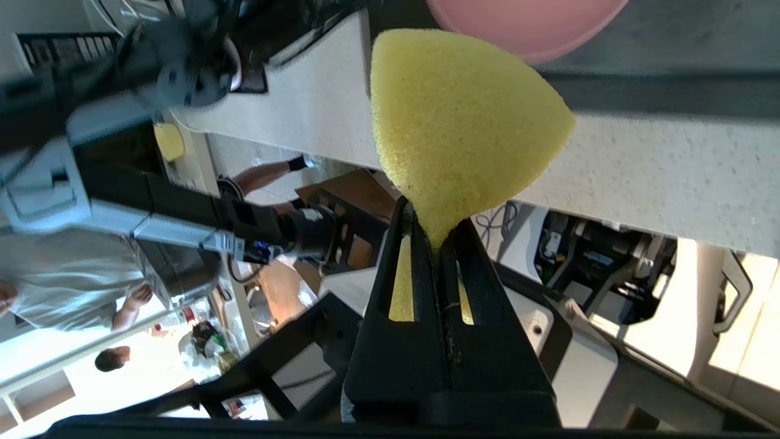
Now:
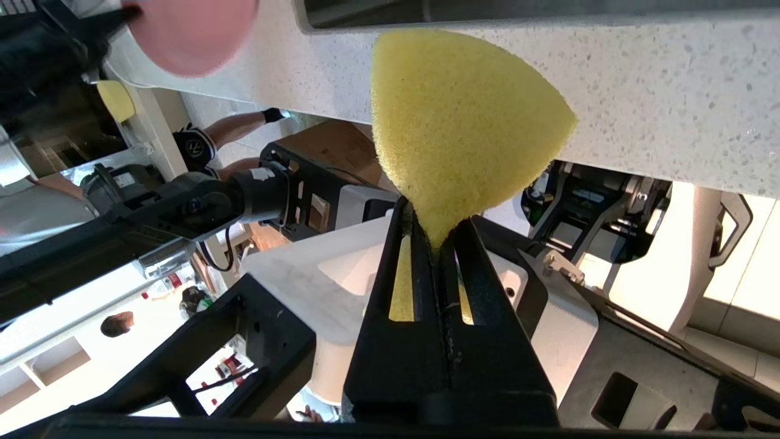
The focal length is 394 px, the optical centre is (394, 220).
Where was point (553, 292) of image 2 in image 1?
[577, 331]
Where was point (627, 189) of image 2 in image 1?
[635, 254]
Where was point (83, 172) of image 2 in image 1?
hidden
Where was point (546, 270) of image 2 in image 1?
[569, 313]
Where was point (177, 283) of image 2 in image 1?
[190, 317]
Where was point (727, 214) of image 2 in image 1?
[729, 283]
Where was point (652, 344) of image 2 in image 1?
[665, 379]
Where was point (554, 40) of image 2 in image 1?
[586, 125]
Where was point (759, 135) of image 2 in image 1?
[743, 205]
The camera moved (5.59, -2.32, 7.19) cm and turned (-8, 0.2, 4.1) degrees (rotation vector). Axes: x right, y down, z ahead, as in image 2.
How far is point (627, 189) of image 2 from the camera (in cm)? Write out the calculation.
In image 1: (635, 254)
Lens distortion: small
With the camera's turn undone = (635, 254) rotated by (8, -0.2, -4.1) degrees = (633, 182)
Disparity in y = 182 - 189 = -7 px, too small to triangulate
Depth by eye ~ 92.0 cm
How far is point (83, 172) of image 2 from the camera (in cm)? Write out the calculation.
In image 1: hidden, so can't triangulate
Depth by eye ~ 122.1 cm
